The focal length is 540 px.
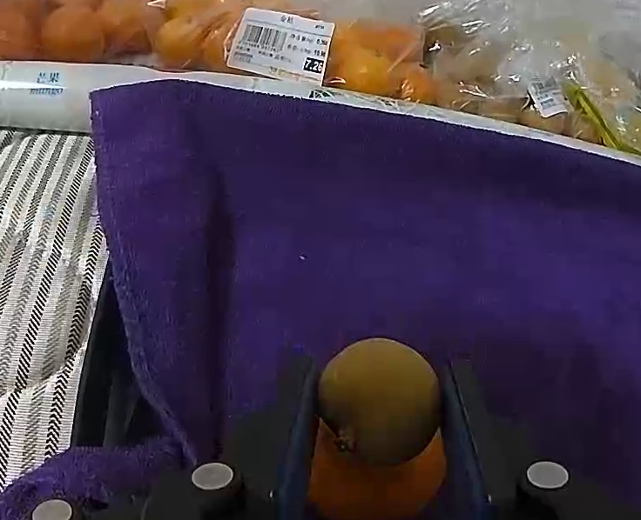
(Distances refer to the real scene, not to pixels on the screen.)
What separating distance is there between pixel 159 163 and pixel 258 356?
0.242 feet

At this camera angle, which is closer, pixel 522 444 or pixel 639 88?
pixel 522 444

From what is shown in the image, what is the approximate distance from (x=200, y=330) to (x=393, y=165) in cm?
11.8

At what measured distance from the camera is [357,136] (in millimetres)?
226

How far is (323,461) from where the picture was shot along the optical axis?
125 millimetres

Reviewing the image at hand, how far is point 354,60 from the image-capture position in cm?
27.1

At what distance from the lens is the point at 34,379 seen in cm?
15.5

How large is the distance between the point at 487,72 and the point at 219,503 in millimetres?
278

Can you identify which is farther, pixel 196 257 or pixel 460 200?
pixel 460 200

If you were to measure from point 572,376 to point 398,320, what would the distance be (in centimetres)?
7.3

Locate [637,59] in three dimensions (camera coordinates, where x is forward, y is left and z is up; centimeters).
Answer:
(28.6, -20.3, 13.0)

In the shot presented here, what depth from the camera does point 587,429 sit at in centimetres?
17.2

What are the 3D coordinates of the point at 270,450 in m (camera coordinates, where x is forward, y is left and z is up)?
(0.086, 0.009, -0.032)

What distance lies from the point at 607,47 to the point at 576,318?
19.0 cm

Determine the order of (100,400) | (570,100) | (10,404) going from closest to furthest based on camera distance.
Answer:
1. (100,400)
2. (10,404)
3. (570,100)

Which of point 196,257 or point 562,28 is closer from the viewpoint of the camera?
point 196,257

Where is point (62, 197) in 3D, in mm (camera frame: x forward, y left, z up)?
(208, 110, 25)

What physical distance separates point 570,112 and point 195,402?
10.20 inches

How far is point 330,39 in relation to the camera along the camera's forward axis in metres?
0.268

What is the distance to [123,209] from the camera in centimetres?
15.8

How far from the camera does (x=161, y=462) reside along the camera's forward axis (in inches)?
4.67

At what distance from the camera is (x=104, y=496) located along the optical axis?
102 mm

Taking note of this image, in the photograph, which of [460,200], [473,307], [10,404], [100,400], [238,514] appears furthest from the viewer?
[460,200]
